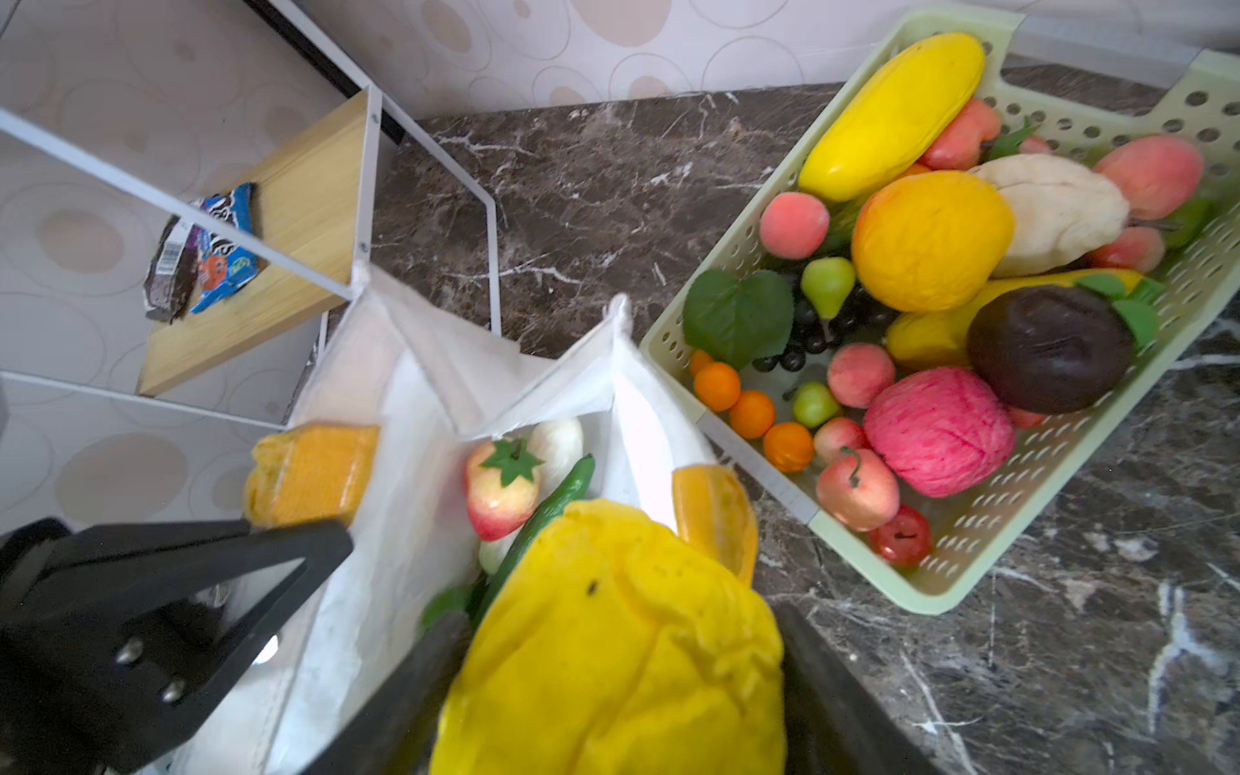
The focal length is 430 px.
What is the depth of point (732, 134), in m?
0.42
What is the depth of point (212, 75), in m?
0.51
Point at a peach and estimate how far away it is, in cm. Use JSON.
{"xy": [794, 221], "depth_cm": 27.8}
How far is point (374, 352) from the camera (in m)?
0.18
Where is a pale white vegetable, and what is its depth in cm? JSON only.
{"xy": [1069, 208], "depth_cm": 23.2}
